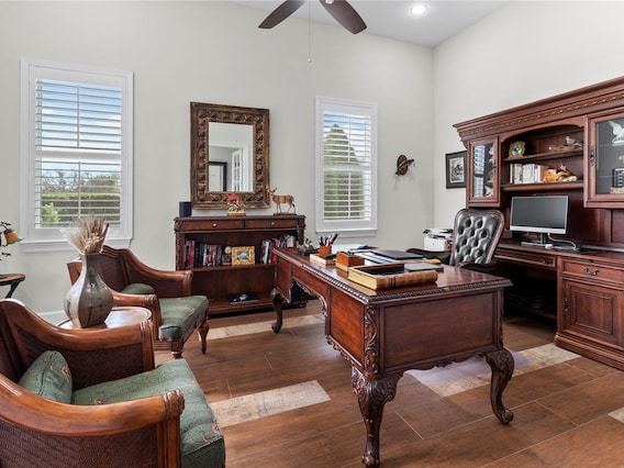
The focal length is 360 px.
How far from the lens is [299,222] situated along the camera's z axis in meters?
4.10

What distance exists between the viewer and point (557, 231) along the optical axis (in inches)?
129

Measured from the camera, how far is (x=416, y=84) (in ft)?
17.0

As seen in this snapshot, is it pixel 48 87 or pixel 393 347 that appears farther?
pixel 48 87

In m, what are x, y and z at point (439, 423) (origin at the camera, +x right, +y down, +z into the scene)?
(0.70, 1.04, 1.94)

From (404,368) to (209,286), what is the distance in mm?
3001

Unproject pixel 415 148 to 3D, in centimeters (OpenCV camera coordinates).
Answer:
(151, -124, 518)

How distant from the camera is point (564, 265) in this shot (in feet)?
9.64

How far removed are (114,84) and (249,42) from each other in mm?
1566

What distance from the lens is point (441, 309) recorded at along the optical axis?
1697mm

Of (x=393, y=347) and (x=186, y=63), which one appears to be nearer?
(x=393, y=347)

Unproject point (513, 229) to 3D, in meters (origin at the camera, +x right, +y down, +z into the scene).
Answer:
(2.12, -0.05, 3.73)

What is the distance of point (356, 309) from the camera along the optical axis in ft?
5.48

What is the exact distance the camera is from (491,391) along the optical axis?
1.95m

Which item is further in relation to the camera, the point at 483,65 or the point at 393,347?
the point at 483,65

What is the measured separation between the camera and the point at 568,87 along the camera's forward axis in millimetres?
3616

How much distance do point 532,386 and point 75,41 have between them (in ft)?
16.2

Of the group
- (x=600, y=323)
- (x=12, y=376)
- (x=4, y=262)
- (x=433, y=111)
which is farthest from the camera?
(x=433, y=111)

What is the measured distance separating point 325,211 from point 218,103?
1.82 metres

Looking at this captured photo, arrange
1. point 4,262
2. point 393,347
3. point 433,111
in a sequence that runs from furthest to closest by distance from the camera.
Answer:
1. point 433,111
2. point 4,262
3. point 393,347

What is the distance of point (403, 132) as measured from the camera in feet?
16.7

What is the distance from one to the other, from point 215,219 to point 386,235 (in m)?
2.43

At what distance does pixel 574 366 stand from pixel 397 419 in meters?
1.58
